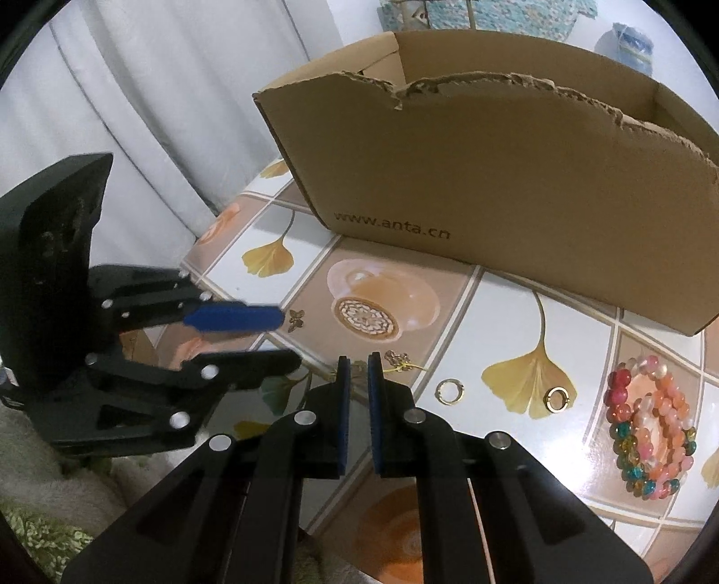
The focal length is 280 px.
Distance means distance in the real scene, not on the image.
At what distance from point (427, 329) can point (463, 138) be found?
3.70 inches

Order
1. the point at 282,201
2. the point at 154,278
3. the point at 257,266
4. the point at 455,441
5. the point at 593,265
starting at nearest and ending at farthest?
the point at 455,441 < the point at 593,265 < the point at 154,278 < the point at 257,266 < the point at 282,201

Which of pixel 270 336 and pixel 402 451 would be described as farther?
pixel 270 336

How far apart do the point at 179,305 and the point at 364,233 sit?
0.123 meters

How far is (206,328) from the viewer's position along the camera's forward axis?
0.140 meters

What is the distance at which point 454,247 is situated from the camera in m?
0.148

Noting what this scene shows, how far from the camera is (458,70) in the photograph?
0.665 feet

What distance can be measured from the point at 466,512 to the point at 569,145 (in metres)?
0.113

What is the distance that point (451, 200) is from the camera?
0.118 m

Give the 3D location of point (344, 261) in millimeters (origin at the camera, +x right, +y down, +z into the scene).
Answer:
(-8, -24, 180)

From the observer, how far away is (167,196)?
902mm

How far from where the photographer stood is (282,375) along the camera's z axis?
0.134 m

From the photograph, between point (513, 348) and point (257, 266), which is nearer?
point (513, 348)

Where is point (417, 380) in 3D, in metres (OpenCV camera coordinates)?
(0.030, 0.040, 0.128)

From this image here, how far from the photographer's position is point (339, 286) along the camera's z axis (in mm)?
171

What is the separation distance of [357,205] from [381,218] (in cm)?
1.6

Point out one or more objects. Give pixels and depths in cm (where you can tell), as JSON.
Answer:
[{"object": "charm", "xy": [295, 319], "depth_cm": 16.7}, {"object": "thin gold trinket", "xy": [400, 362], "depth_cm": 13.5}, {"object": "open cardboard box", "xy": [517, 189], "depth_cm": 9.4}, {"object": "fluffy green-white textile", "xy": [41, 535]}]

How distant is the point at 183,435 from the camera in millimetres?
80
